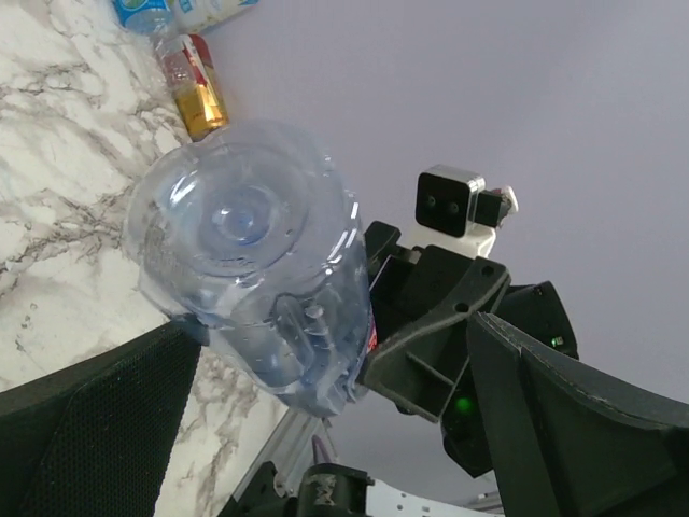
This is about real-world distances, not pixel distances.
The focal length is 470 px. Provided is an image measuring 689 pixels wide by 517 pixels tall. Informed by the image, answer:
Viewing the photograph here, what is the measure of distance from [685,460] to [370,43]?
2.366 feet

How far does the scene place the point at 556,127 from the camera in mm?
655

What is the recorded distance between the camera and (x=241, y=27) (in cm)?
72.4

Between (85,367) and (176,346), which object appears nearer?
(85,367)

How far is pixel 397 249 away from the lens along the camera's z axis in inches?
12.81

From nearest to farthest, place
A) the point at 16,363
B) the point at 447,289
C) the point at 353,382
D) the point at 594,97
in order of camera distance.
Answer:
the point at 353,382, the point at 447,289, the point at 16,363, the point at 594,97

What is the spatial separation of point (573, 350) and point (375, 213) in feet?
1.429

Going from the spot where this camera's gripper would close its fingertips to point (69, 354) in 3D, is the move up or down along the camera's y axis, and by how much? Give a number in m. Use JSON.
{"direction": "down", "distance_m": 0.061}

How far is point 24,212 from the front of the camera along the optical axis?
404 mm

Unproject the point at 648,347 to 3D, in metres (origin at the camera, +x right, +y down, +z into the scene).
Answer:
(0.457, 0.133, 0.683)

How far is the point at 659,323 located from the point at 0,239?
805mm

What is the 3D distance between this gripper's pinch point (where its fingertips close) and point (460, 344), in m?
0.138

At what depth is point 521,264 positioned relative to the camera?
2.294ft

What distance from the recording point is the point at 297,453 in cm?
69.9

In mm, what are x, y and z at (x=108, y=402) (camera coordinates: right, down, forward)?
(-47, 29, 94)

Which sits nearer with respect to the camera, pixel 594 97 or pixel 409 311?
pixel 409 311

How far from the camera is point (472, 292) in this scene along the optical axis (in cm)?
26.8

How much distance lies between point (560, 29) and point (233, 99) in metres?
0.491

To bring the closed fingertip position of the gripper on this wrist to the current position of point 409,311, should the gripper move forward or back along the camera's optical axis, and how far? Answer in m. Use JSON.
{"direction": "forward", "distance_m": 0.146}

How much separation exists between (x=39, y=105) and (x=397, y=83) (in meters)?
0.456

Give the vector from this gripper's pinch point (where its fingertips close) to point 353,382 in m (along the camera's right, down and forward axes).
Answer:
(0.008, 0.035, 0.057)

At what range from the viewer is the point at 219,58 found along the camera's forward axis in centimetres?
74.1

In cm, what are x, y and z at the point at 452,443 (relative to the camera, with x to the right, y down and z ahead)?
(8.8, 15.0, 37.3)

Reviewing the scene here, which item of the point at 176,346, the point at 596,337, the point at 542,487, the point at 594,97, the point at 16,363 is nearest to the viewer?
the point at 542,487

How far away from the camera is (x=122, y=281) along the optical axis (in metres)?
0.485

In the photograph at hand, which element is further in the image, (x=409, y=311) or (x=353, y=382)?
(x=409, y=311)

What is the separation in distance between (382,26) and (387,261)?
1.632ft
